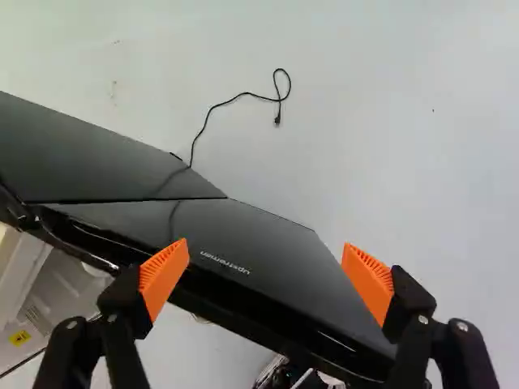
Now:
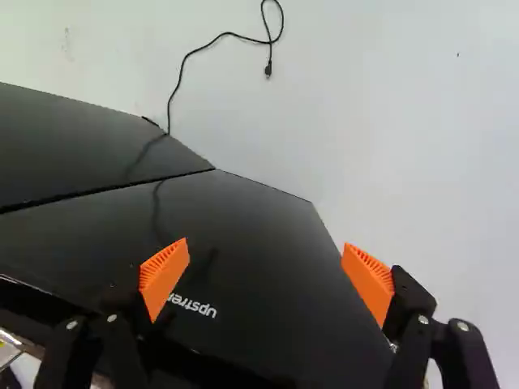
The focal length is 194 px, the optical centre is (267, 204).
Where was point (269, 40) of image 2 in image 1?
[279, 98]
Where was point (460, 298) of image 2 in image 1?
hidden
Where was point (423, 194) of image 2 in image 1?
[416, 227]
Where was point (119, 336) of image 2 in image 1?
on the gripper
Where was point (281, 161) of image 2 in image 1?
[286, 194]
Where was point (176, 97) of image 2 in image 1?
[200, 139]
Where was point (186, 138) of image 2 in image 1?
[205, 172]
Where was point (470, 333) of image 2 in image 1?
on the gripper
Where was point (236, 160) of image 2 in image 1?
[246, 192]
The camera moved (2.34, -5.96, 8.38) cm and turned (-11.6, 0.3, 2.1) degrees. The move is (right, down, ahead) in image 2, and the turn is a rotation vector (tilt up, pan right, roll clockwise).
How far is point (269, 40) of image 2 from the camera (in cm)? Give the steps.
In image 1: (279, 98)
Lens distortion: small
With the camera's turn undone = (279, 98) rotated by (11.6, -0.3, -2.1) degrees = (274, 39)
Disparity in x = 274 - 269 = 5 px, too small to triangulate
Depth: about 76.3 cm
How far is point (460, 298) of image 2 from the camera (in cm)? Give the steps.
In image 1: hidden, so can't triangulate
Depth: about 93.5 cm
